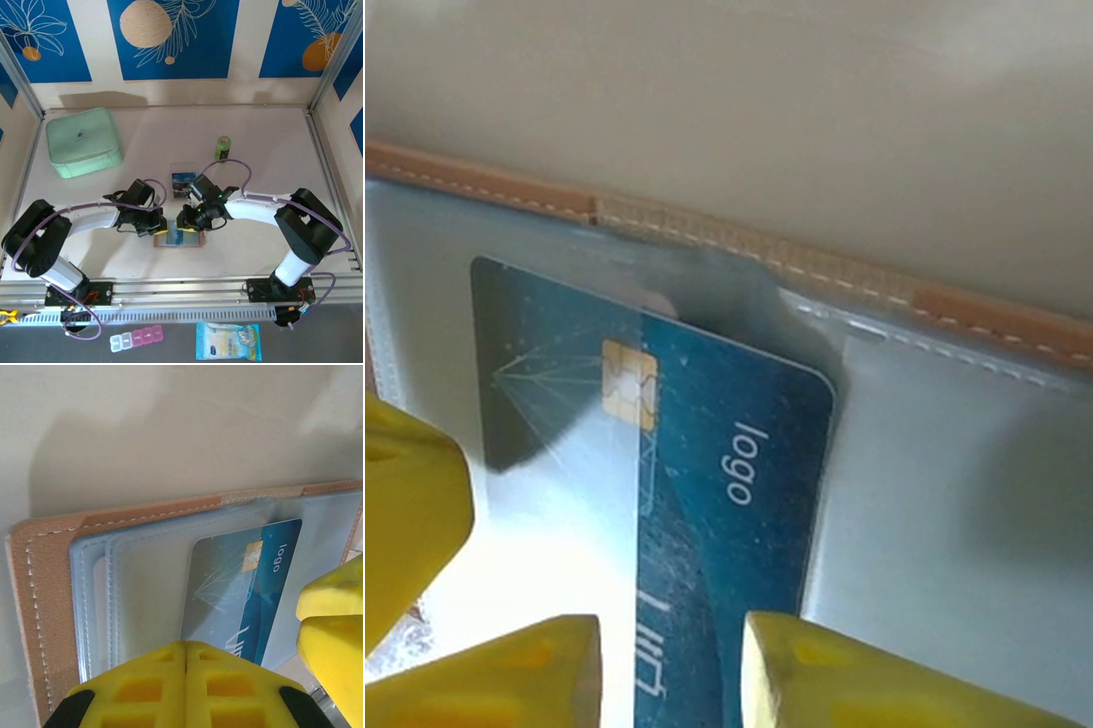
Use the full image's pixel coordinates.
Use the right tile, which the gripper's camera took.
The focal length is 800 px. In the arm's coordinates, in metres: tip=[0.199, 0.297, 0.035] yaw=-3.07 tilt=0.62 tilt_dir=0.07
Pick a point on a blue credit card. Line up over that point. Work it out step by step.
Blue credit card: at (687, 472)
Going straight down, the gripper lands at: (741, 580)
Offset right in the image: about -0.009 m
Offset up in the image: about 0.014 m
Image right, in the arm's axes = (cos(yaw), sin(yaw)) = (cos(-3.07), sin(-3.07)) = (-0.997, -0.072)
Image up, in the arm's axes = (-sin(yaw), cos(yaw)) = (0.072, -0.997)
Move = offset right * image right + offset up * image up = -0.009 * (-0.997, -0.072) + 0.014 * (0.072, -0.997) = (0.010, -0.013) m
Goal = tip + move = (0.199, 0.297) + (0.010, -0.013) = (0.209, 0.284) m
Distance to move = sqrt(0.010^2 + (-0.013)^2) = 0.016 m
Already lined up (within 0.02 m)? 0.016 < 0.02, so yes
